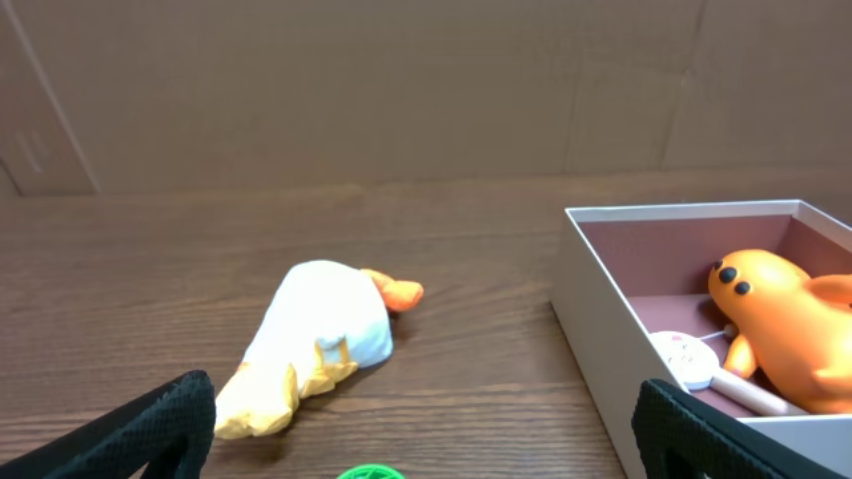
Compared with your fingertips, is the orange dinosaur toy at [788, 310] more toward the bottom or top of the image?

The orange dinosaur toy at [788, 310] is closer to the top edge than the fingertips.

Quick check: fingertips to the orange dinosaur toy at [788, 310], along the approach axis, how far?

The orange dinosaur toy at [788, 310] is 16.3 centimetres ahead.

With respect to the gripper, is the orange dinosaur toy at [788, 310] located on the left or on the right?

Right for the orange dinosaur toy at [788, 310].

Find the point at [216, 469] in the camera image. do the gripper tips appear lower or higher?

The gripper tips are higher in the camera image.

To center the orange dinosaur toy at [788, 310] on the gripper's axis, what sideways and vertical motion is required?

Aligning the claw with the orange dinosaur toy at [788, 310] in the gripper's own frame takes 23.8 centimetres right and 9.3 centimetres down.

